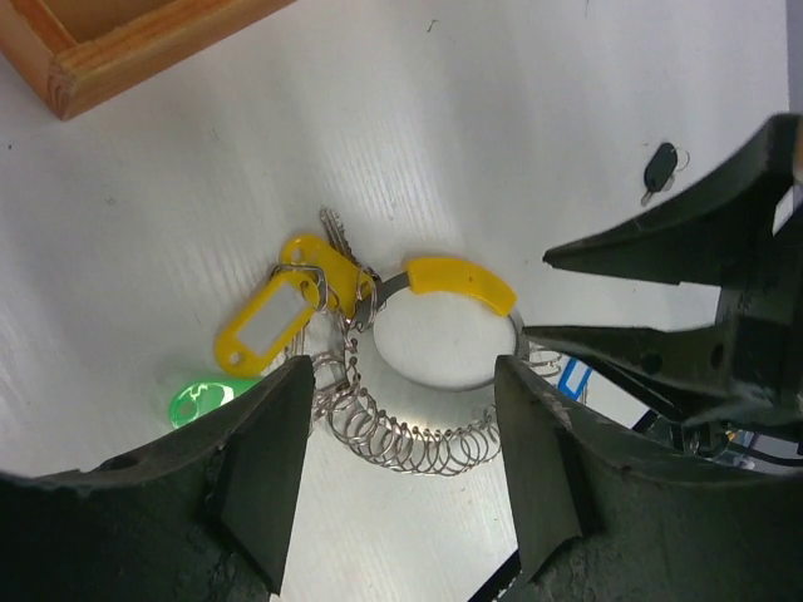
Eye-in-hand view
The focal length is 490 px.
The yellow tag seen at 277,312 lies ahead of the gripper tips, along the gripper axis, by 0.04m.
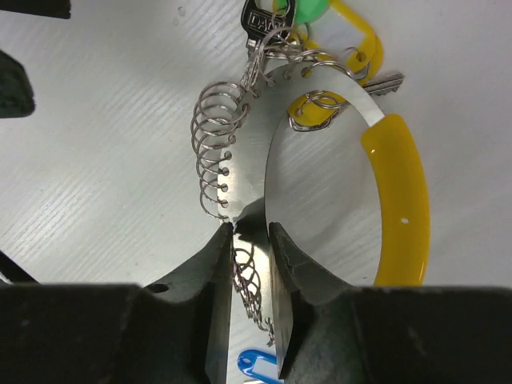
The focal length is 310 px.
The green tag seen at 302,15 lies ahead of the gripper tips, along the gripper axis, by 0.06m.
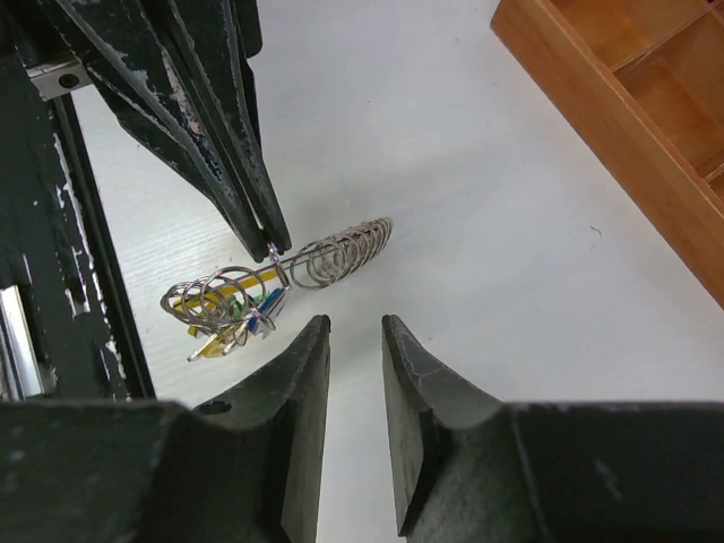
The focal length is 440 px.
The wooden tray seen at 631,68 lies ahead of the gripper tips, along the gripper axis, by 0.20m.
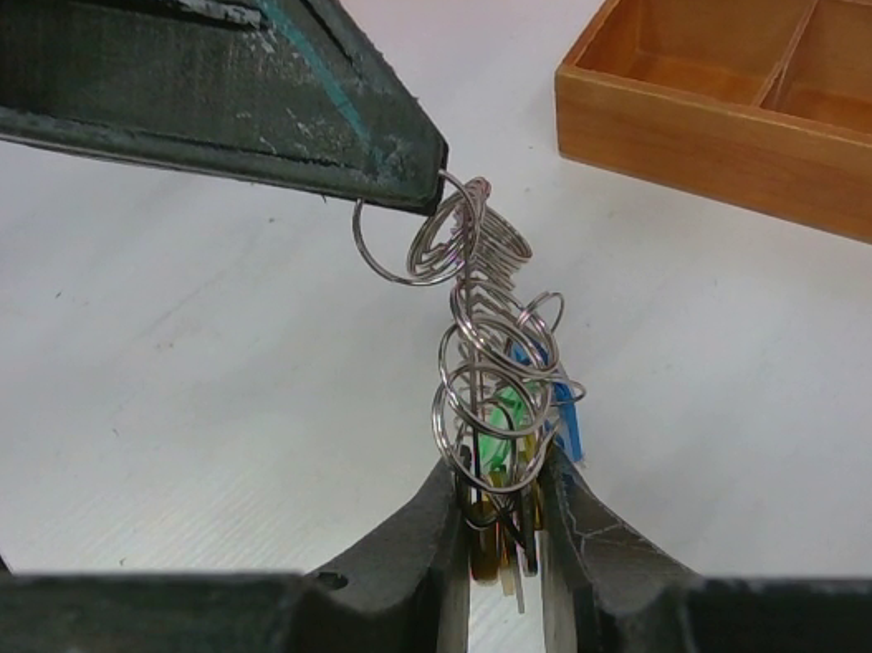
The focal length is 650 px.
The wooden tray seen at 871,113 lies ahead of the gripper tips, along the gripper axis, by 0.22m.
